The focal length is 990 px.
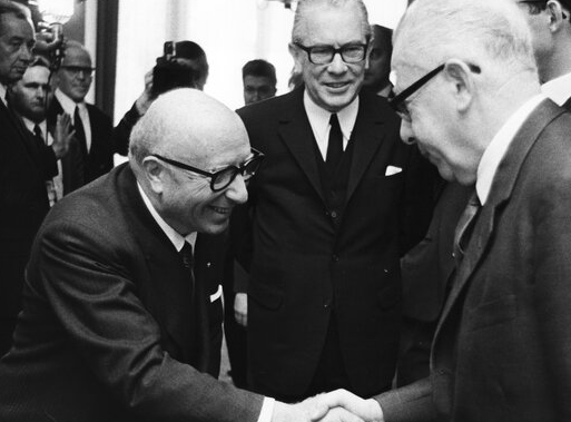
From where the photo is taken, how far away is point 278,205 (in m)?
2.74

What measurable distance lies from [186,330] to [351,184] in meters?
0.82

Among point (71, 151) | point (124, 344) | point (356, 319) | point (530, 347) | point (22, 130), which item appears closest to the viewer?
point (530, 347)

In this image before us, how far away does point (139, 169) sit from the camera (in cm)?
203

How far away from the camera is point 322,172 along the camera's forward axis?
2764mm

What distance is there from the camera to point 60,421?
1.95 meters

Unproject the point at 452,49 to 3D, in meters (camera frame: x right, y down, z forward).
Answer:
(0.25, -0.24, 1.45)

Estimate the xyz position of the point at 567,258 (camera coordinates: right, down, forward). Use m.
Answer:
(0.35, 0.06, 1.21)

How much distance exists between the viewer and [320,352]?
2.73m

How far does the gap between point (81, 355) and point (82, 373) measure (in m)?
0.08

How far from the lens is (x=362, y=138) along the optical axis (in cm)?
278

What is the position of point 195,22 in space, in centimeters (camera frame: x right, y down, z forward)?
(-76, -160, 843)

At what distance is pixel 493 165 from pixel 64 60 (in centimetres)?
434

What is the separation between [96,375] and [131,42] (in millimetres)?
6624

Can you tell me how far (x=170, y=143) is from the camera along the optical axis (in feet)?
6.52

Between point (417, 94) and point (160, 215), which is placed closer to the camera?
point (417, 94)

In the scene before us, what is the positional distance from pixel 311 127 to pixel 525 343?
5.16 feet

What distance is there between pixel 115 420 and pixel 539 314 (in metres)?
1.04

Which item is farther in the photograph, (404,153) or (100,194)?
(404,153)

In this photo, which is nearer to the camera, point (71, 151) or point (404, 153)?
point (404, 153)

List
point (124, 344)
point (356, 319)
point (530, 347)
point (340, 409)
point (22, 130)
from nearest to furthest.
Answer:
point (530, 347) < point (124, 344) < point (340, 409) < point (356, 319) < point (22, 130)

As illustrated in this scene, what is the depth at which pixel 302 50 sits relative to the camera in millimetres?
2748

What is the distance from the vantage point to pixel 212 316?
2302 mm
